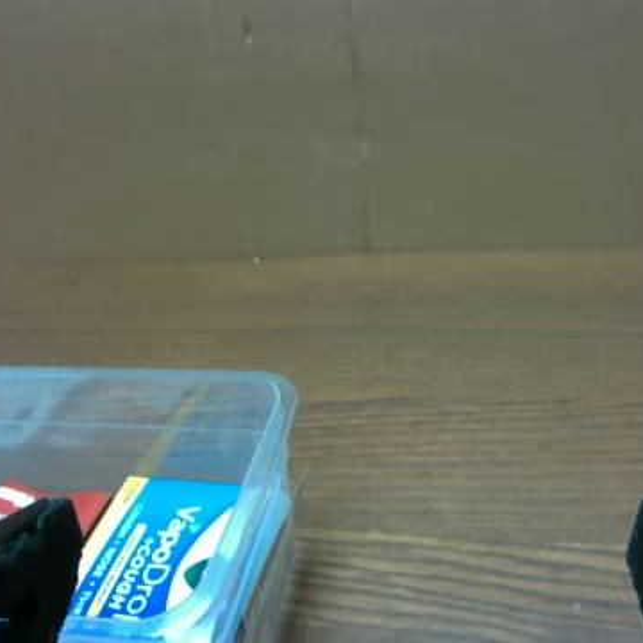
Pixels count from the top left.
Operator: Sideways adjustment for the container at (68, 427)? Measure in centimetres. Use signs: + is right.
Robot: -15.3
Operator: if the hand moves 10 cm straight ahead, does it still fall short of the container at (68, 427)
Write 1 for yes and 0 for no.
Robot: 1
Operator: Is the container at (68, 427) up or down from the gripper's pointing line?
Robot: down
